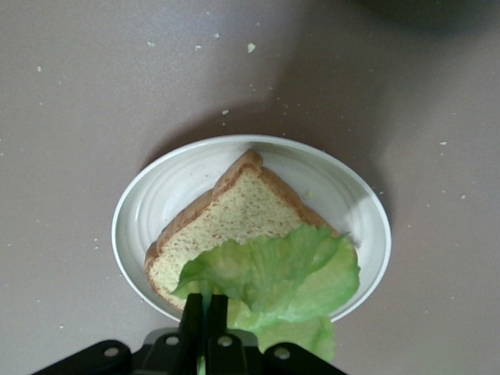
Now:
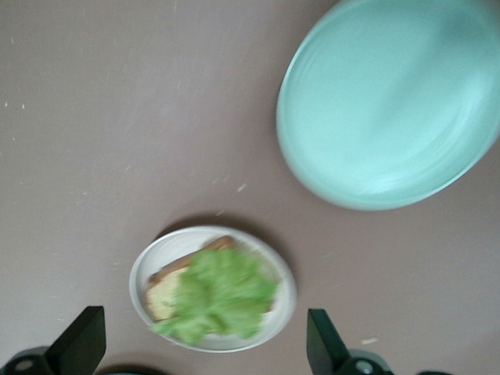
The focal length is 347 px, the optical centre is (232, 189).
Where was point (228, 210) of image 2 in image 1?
[239, 105]
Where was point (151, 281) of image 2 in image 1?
[150, 255]
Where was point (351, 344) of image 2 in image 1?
[491, 286]
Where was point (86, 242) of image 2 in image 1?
[43, 217]
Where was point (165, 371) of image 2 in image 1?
hidden
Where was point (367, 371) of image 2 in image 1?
on the gripper
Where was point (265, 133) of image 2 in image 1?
out of view
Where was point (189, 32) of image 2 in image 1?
out of view
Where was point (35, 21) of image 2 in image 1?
out of view
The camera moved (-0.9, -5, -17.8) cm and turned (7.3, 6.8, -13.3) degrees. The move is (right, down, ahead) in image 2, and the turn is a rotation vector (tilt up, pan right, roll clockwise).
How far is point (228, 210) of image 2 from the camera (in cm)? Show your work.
In image 1: (239, 105)
Lens distortion: small
Corrected for the turn = (239, 105) rotated by (-7.3, -6.8, 13.3) degrees = (212, 149)
Parallax in y = 149 - 210 = -61 px
Pixels from centre = 149 - 189 = -40 px
Depth = (focal length * move down - pixels from centre * move ahead) / parallax = (347 * (-5) - (-40) * (-17.8)) / (-61) = (-1735 - 712) / (-61) = -2447 / (-61) = 40.1 cm
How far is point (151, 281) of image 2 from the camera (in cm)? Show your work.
In image 1: (150, 255)
Lens distortion: small
Corrected for the turn = (150, 255) rotated by (-7.3, -6.8, 13.3) degrees = (83, 278)
Parallax in x = 83 - 151 = -68 px
Pixels from centre = 83 - 232 = -149 px
Depth = (focal length * move right - pixels from centre * move ahead) / parallax = (347 * (-0.9) - (-149) * (-17.8)) / (-68) = (-312.3 - 2652.2) / (-68) = -2964.5 / (-68) = 43.6 cm
